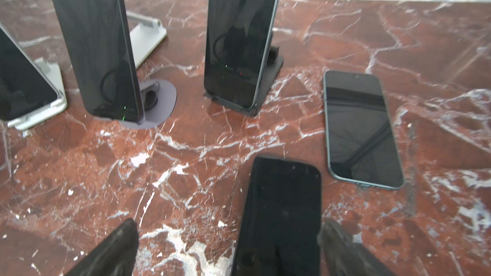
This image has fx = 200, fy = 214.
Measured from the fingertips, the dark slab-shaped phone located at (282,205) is 4.7 inches away.
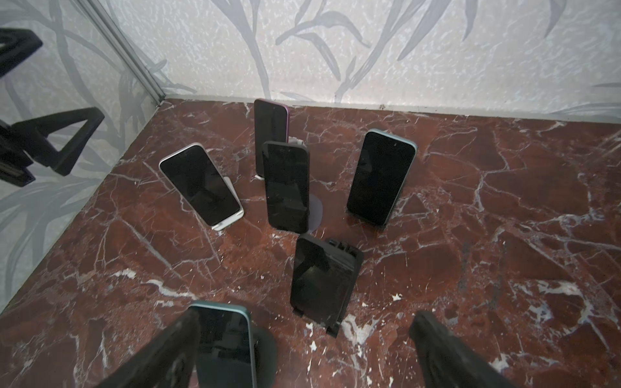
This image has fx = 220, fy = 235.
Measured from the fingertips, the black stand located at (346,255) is 5.7 inches away.
